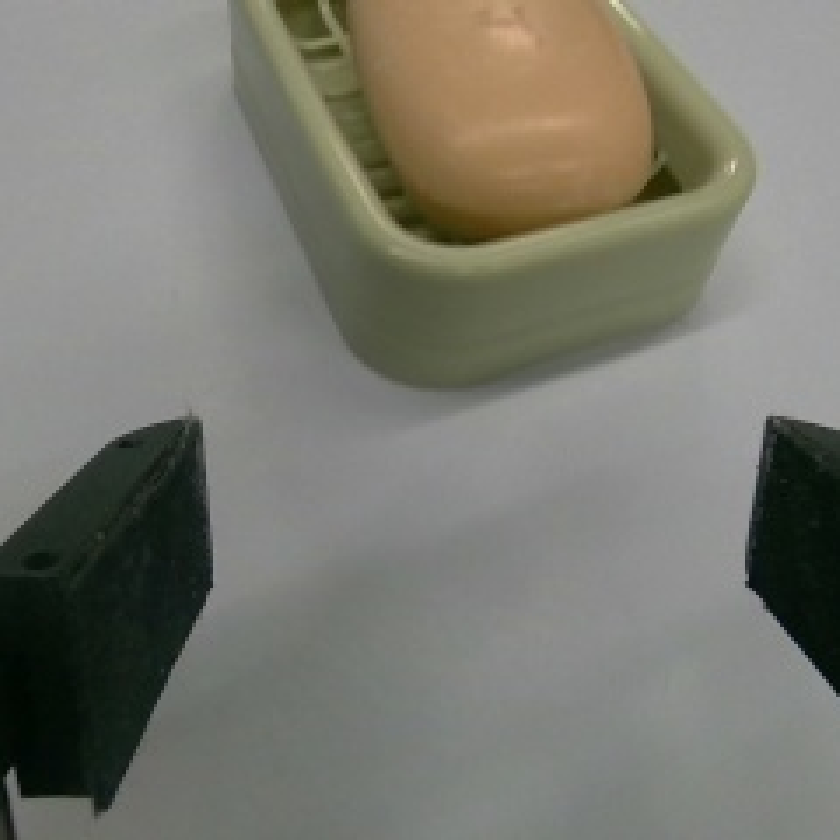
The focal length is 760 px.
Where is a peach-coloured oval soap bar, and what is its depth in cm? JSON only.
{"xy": [505, 92], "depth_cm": 14.1}
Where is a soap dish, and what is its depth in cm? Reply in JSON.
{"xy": [453, 309], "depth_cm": 13.7}
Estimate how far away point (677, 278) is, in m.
0.154
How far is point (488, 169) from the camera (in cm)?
14.0
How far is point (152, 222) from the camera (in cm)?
17.4
